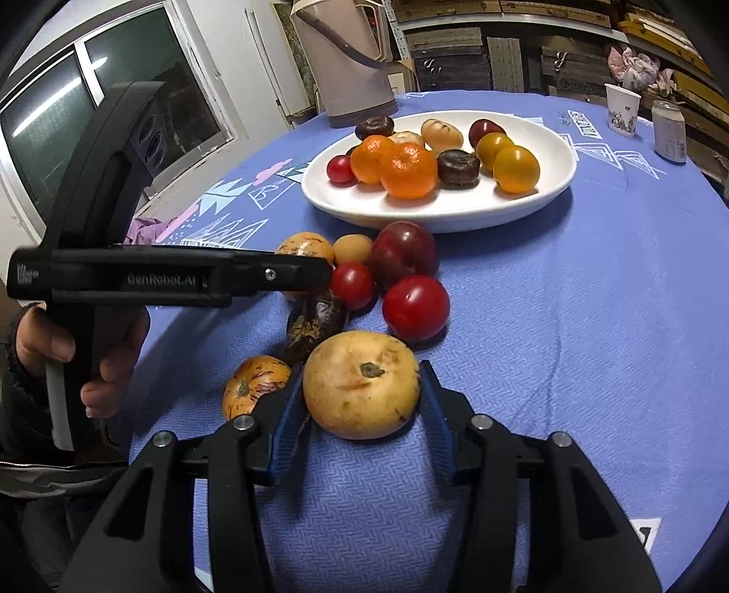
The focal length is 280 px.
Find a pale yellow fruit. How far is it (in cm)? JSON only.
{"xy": [361, 383], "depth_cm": 9.6}
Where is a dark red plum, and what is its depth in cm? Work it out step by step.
Position in the image: (403, 252)
Opposite edges: (370, 260), (434, 244)
Apparent size = sqrt((434 - 370)^2 + (260 - 244)^2) = 66 px
Physical size ≈ 3.6 cm
Depth = focal length * physical size / apparent size = 280 * 3.6 / 66 = 15.3 cm
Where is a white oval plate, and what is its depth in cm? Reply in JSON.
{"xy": [551, 151], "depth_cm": 19.0}
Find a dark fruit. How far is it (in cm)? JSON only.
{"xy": [315, 324], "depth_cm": 13.8}
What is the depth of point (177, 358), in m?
0.184
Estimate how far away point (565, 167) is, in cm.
16.1
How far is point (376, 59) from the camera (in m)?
0.402
